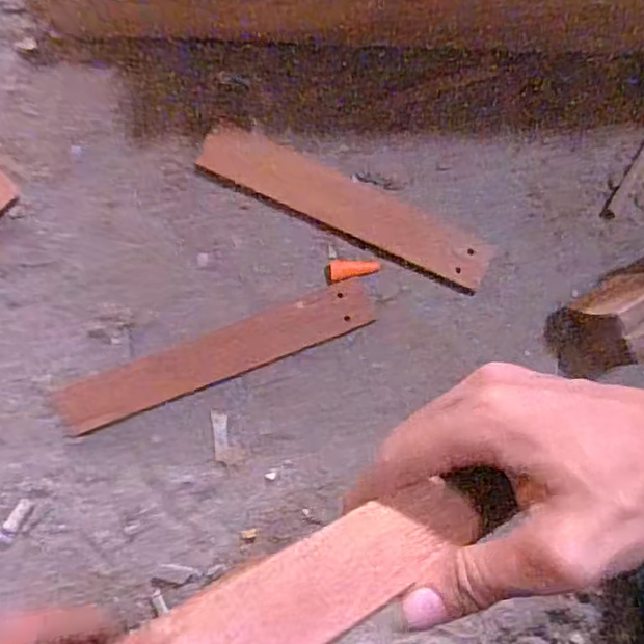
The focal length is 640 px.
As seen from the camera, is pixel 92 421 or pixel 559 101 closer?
pixel 559 101

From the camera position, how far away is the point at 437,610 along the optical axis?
213 mm

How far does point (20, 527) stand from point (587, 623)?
43.1 centimetres

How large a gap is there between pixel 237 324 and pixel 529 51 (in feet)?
0.962

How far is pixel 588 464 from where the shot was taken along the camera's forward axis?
199 millimetres

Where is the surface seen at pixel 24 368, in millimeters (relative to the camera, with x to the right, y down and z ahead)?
(-209, 36, 506)

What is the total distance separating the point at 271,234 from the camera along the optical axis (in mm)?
488

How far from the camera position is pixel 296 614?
20.7 cm

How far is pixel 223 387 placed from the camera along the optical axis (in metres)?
0.489

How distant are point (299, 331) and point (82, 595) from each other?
0.814ft

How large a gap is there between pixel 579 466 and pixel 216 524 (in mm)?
346

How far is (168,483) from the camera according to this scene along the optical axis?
492 mm

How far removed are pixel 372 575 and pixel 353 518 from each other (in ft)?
0.076

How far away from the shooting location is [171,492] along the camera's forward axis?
49.2cm

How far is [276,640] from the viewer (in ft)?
0.658

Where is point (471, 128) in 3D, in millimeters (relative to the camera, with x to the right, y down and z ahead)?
(112, -143, 470)

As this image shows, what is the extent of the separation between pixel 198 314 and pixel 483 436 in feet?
1.051

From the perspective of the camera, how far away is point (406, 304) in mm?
468

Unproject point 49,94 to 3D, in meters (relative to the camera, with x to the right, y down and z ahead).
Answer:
(-0.185, -0.158, 0.501)
